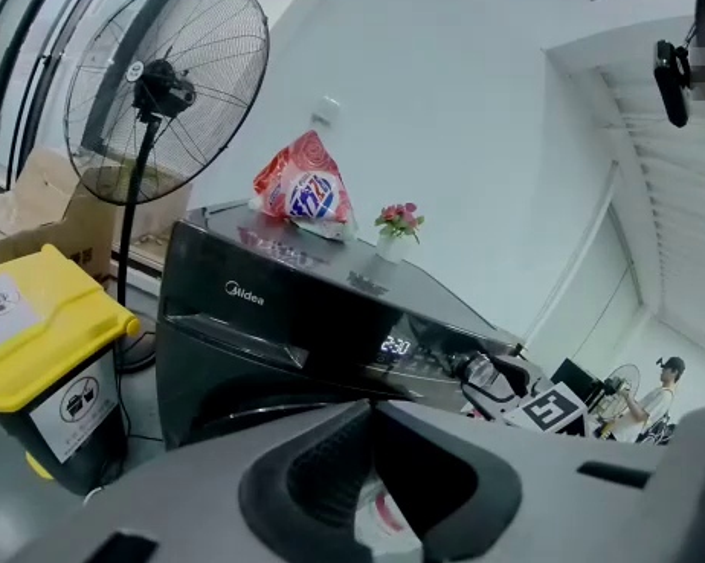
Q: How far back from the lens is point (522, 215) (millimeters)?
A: 1145 millimeters
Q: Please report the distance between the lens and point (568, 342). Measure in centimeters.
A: 201.6 centimeters
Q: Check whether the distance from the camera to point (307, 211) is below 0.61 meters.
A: yes
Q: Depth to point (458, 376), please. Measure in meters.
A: 0.353 meters
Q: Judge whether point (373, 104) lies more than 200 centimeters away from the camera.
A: no
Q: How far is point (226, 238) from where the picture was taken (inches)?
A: 9.0 inches
